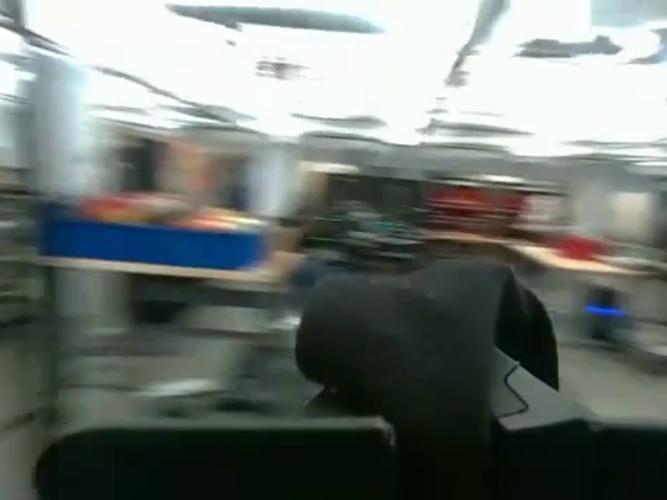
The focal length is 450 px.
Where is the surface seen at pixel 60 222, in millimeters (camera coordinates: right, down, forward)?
(-1235, -123, 2141)

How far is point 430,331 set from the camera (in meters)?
0.077

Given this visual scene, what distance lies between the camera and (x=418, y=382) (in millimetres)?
68

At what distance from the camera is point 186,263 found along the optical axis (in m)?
2.279

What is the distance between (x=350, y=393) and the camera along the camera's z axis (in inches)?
2.53

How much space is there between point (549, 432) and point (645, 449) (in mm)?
16

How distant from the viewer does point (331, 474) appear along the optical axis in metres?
0.036

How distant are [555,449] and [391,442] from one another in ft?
0.064

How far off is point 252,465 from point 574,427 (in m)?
0.030

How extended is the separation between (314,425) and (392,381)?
0.033 meters

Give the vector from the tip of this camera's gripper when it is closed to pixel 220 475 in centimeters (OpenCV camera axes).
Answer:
(-2.9, -0.1, -7.1)

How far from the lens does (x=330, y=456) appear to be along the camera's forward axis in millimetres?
35

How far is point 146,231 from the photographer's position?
7.299ft

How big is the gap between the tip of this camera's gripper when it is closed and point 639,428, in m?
0.075

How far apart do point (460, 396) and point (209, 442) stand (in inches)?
1.65

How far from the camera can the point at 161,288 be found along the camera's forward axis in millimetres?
2926

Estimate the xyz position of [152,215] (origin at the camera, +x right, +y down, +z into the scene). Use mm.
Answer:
(-868, -164, 2246)

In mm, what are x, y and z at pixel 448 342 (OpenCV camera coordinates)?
(19, 16, 75)

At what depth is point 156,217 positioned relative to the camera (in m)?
2.257
